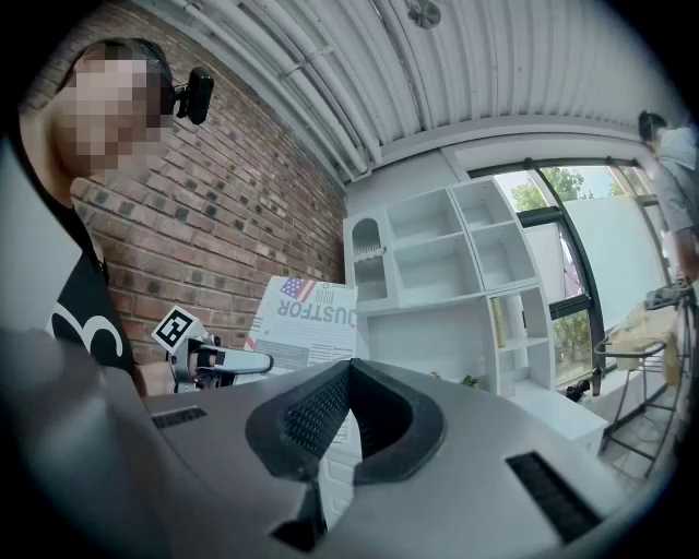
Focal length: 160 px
**how much further is point (x=457, y=304) than point (x=303, y=383) from the cam
Roughly is fine.**
The gap is 0.74 meters.

**Distance from point (x=487, y=371) to the book seen at (x=308, y=320)? Roughly is fine.**
0.95 meters

**Say how far point (x=356, y=164) is from point (x=457, y=304). Roughly is fine.**
1.30 meters or so.

**How far back from the lens is the book seen at (x=308, y=320)? Roughly is fine.**
Roughly 0.26 meters from the viewpoint.

**depth from camera for point (x=356, y=164)
Roughly is fine.**
1.24 meters or so.

**which is deeper point (x=487, y=371) or point (x=293, y=168)**
Point (x=293, y=168) sits farther back.

